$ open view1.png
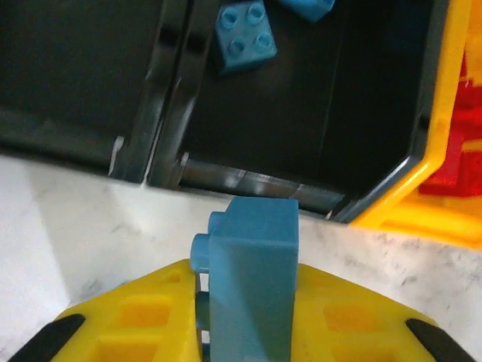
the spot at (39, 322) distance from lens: 17.8 cm
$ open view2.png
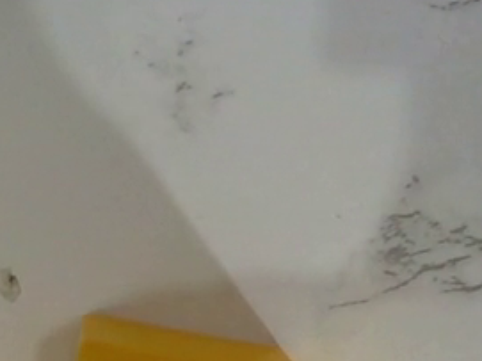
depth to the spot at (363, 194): 10.6 cm
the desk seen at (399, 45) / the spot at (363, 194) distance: 2.2 cm
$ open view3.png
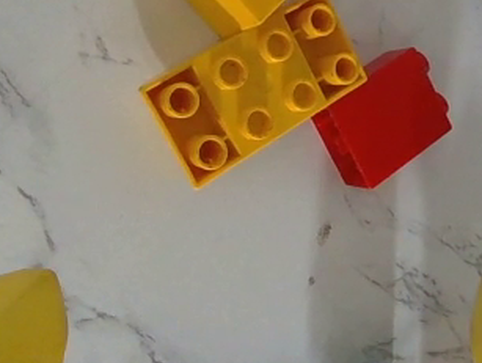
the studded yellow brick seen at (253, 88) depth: 17.2 cm
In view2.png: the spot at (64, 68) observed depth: 9.6 cm
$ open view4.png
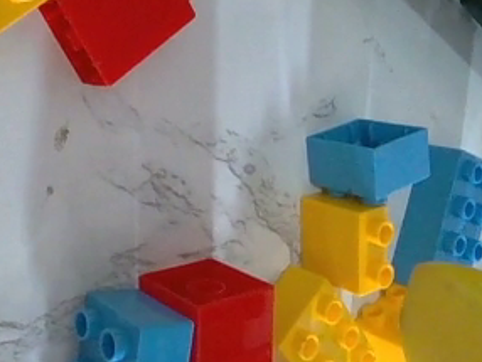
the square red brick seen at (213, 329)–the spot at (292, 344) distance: 5.4 cm
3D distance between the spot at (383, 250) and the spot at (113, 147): 11.1 cm
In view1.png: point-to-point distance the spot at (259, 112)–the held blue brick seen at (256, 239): 15.3 cm
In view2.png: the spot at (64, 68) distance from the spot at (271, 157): 3.2 cm
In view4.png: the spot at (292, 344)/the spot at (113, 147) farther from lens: the spot at (292, 344)
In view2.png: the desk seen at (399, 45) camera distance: 10.5 cm
